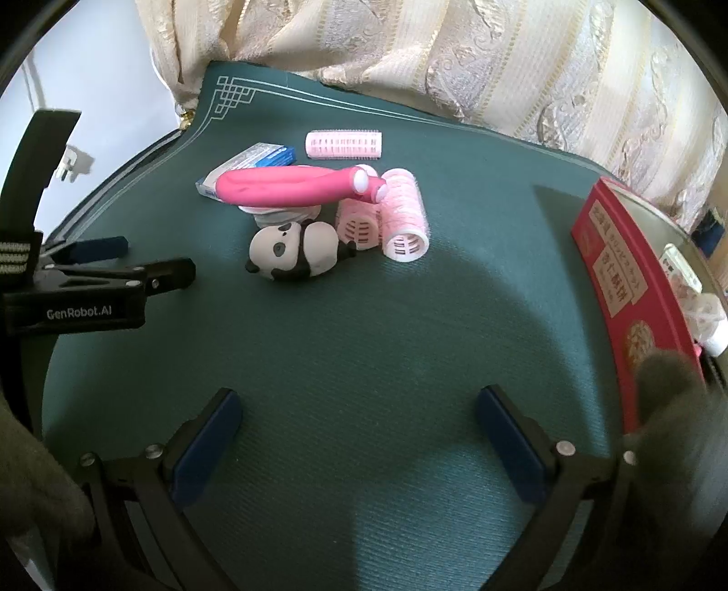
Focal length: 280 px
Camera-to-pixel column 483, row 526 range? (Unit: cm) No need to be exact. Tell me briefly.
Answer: About 8 cm.
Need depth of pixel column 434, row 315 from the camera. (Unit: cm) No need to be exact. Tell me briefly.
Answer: It's about 14 cm away.
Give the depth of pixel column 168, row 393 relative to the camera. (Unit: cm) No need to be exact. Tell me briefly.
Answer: The camera is 11 cm from pixel column 168, row 393.
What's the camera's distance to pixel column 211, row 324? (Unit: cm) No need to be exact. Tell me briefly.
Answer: Roughly 14 cm from the viewpoint.
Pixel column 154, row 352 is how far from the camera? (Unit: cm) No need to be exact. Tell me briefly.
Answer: Around 13 cm.
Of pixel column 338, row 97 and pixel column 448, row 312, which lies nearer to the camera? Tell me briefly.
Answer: Pixel column 448, row 312 is closer to the camera.
